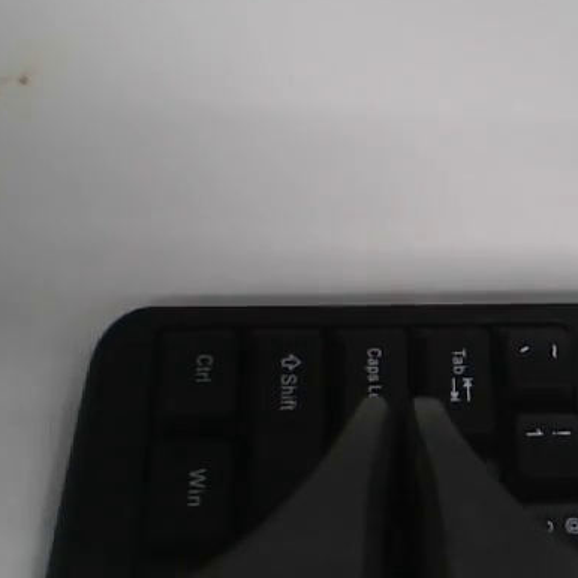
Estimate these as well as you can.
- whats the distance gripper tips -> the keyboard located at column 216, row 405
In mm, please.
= 56
